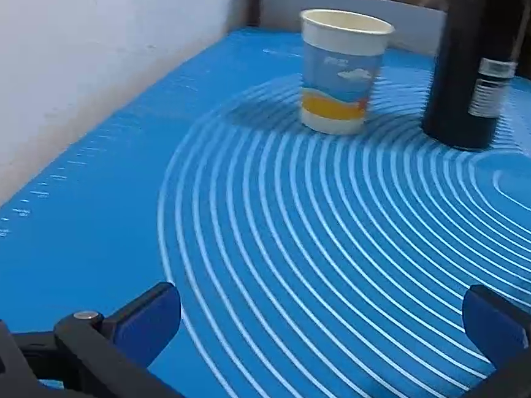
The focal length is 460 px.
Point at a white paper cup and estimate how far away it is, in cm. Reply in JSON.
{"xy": [344, 43], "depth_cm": 31.7}
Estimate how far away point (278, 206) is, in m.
0.267
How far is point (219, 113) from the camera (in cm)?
36.8
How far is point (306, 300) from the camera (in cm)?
20.5
